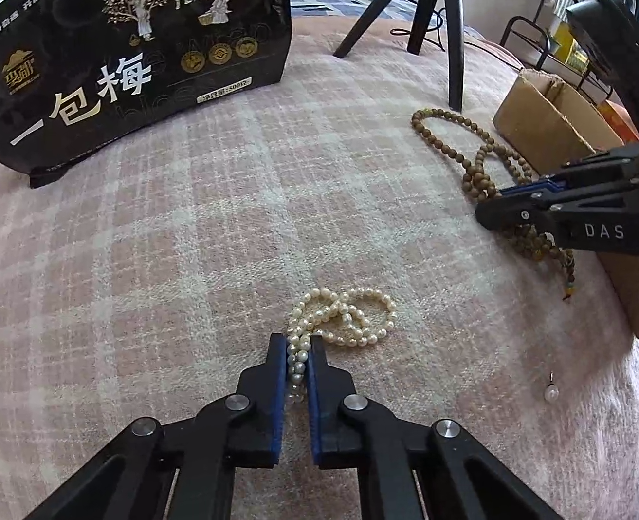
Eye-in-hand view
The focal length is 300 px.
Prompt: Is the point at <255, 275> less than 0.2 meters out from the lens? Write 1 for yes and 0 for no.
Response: 1

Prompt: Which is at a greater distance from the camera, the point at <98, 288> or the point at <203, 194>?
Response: The point at <203, 194> is more distant.

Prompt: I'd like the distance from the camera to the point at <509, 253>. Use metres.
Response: Somewhere near 0.158 meters.

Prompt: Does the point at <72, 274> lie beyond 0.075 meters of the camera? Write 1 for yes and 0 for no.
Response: 1

